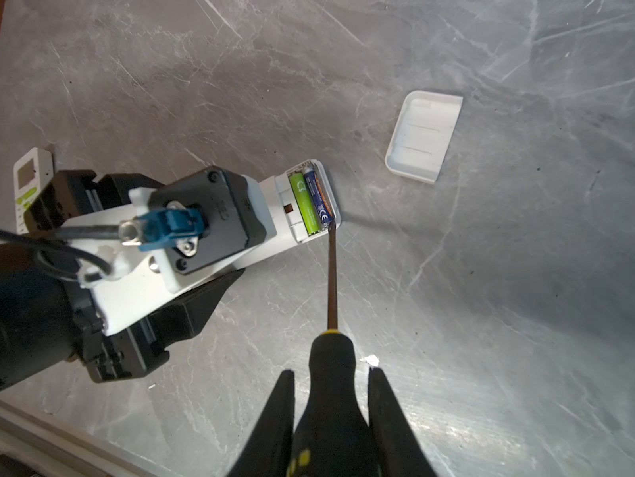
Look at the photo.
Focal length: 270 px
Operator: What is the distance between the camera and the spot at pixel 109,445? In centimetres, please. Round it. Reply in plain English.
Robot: From the viewpoint of this photo, the spot at pixel 109,445 is 29 cm away.
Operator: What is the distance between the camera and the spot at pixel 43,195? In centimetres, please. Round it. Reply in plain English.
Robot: From the viewpoint of this photo, the spot at pixel 43,195 is 15 cm away.
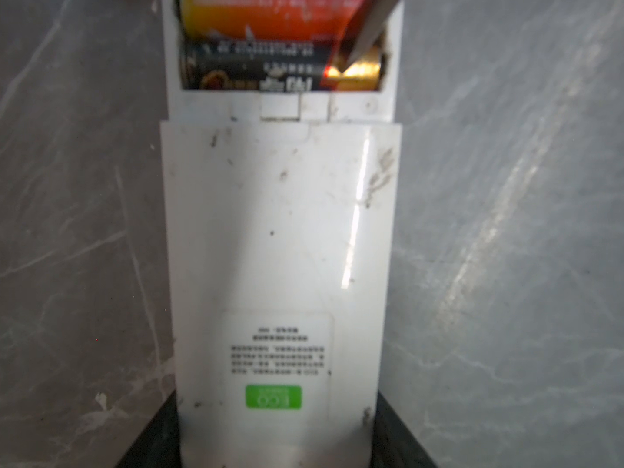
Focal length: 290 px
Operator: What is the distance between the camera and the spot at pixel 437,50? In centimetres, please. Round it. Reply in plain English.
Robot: From the viewpoint of this photo, the spot at pixel 437,50 is 8 cm away.
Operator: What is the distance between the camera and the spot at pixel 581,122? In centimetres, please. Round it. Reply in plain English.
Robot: From the viewpoint of this photo, the spot at pixel 581,122 is 8 cm away.
